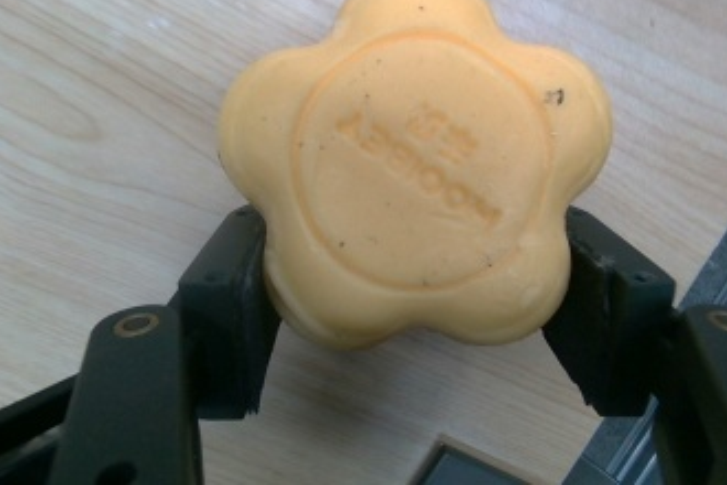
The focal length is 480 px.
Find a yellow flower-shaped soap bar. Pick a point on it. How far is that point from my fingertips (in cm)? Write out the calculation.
Where the fingertips would meet: pixel (416, 248), depth ≈ 11.2 cm
Yellow flower-shaped soap bar: pixel (415, 131), depth ≈ 6.5 cm
Ahead = object depth − fingertip depth = 6.5 − 11.2 = -4.7 cm
Right of the fingertips ≈ -0.4 cm
Down from the fingertips ≈ -1.9 cm
Distance = √(ahead² + right² + down²) = √((-4.7)² + (-0.4)² + (-1.9)²) = 5.1 cm
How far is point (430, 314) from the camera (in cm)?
7.1
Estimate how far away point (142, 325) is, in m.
0.07
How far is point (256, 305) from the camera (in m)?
0.07
